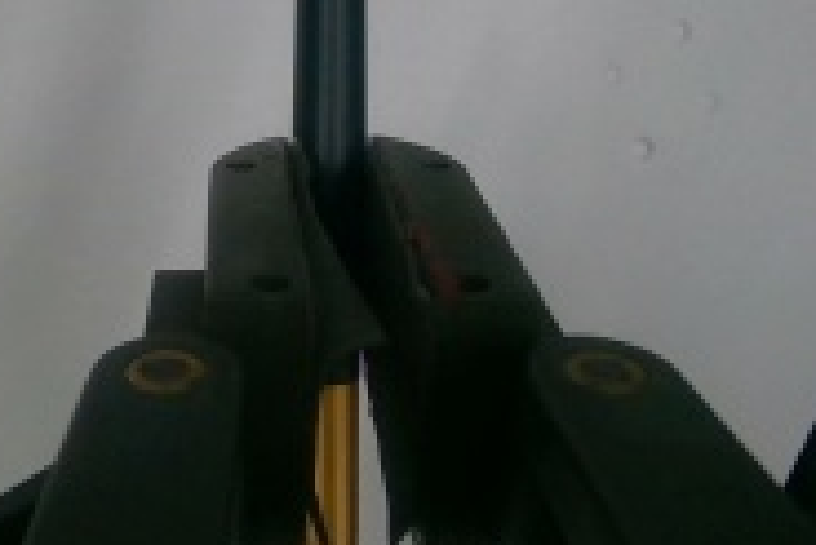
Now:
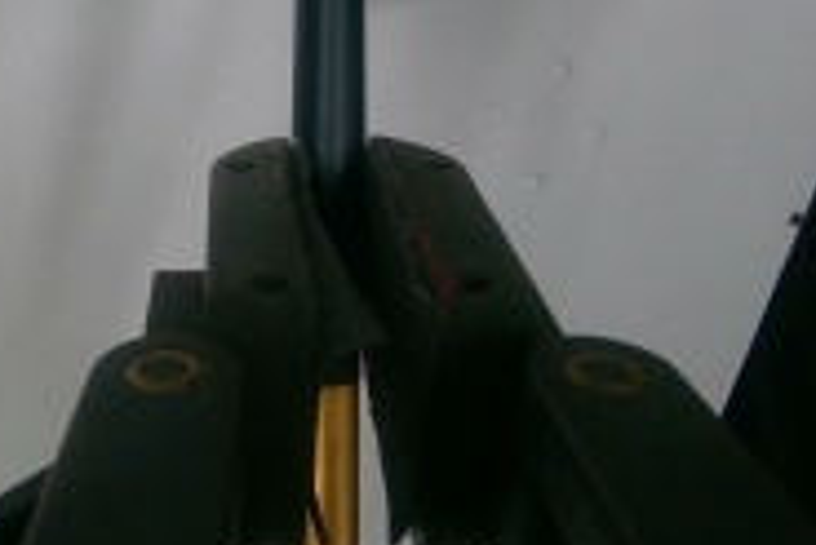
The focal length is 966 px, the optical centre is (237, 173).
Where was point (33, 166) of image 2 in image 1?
[122, 85]
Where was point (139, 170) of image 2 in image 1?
[234, 100]
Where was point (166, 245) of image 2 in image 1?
hidden
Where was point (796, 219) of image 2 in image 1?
out of view
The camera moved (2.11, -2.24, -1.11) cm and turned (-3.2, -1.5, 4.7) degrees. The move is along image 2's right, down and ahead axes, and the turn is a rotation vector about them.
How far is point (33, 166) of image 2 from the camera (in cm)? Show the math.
Match in image 1: (122, 85)
Lens distortion: small
Corrected for the turn = (122, 85) rotated by (3.2, 1.5, -4.7) degrees = (138, 39)
Shift in y = 39 − 166 = -127 px
Pixels from centre = 39 − 173 = -134 px
Depth = (focal length × move down − pixels from centre × move ahead) ÷ shift = (966 × (-2.24) − (-134) × (-1.11)) ÷ (-127) = (-2163.84 − 148.74) ÷ (-127) = -2312.58 ÷ (-127) = 18.2 cm
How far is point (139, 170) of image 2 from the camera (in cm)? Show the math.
Match in image 1: (234, 100)
Lens distortion: small
Corrected for the turn = (234, 100) rotated by (3.2, 1.5, -4.7) degrees = (251, 45)
Shift in y = 45 − 170 = -125 px
Pixels from centre = 45 − 173 = -128 px
Depth = (focal length × move down − pixels from centre × move ahead) ÷ shift = (966 × (-2.24) − (-128) × (-1.11)) ÷ (-125) = (-2163.84 − 142.08) ÷ (-125) = -2305.92 ÷ (-125) = 18.4 cm
